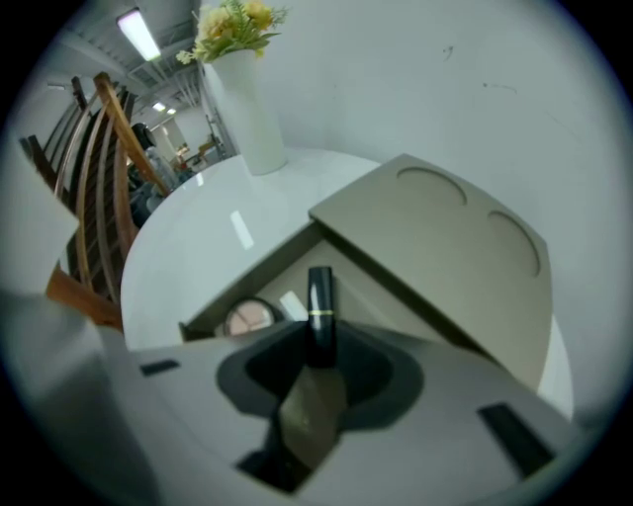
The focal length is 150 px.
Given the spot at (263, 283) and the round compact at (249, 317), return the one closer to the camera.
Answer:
The round compact at (249, 317).
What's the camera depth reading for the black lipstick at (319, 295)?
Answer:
11.8 centimetres.
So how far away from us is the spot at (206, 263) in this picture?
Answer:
17.1 centimetres.
